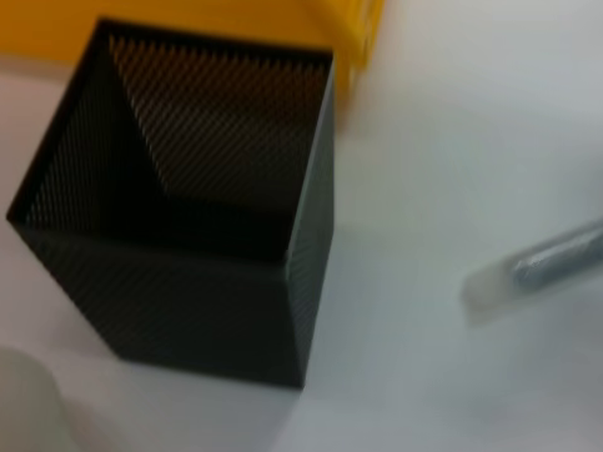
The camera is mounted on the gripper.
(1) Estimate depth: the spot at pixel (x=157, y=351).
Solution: It's about 26.4 centimeters away.
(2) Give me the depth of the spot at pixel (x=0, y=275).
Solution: About 30.6 centimeters.
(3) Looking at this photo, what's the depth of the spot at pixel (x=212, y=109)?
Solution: Its depth is about 25.4 centimeters.
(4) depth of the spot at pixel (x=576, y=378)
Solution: Roughly 27.1 centimeters.
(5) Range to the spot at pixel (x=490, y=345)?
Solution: Around 27.9 centimeters.
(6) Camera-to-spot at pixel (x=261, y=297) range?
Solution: That's 20.6 centimeters.
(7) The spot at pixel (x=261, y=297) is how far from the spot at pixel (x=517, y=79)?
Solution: approx 19.3 centimeters
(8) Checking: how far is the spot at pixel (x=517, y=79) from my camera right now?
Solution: Depth: 34.0 centimeters.
